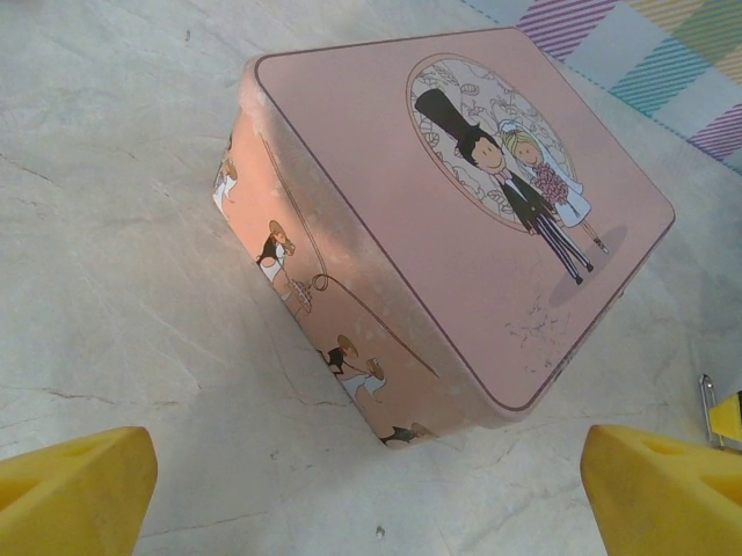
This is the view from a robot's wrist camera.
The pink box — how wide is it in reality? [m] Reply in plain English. It measures about 0.174 m.
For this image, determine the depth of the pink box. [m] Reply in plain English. The depth is 0.194 m.
